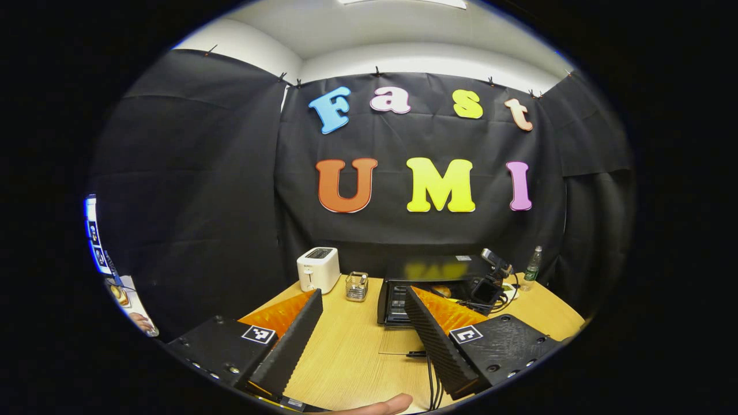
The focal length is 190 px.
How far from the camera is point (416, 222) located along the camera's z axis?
0.767 m

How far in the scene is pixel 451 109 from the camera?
76.9 cm

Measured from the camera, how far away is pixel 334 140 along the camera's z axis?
84.1 cm

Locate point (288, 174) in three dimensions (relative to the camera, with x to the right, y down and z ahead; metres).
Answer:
(-0.376, -0.201, 0.821)

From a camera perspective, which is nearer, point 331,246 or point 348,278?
point 348,278

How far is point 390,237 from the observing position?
78.3cm

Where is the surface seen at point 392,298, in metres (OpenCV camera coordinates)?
(0.067, 0.249, 0.412)

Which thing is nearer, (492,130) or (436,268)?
(436,268)

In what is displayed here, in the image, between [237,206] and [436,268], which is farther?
[237,206]

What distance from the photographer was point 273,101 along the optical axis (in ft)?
2.401

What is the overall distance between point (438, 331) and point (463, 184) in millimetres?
804

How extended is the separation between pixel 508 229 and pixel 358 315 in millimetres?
788

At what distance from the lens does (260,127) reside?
697 mm

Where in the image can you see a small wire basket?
(357, 286)

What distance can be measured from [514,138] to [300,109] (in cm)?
119.6

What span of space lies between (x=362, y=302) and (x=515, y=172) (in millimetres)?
948

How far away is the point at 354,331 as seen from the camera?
387 mm

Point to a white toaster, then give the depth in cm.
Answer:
(317, 269), 55.4 cm

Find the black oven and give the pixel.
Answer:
(403, 288)

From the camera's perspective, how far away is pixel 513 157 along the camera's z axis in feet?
2.251
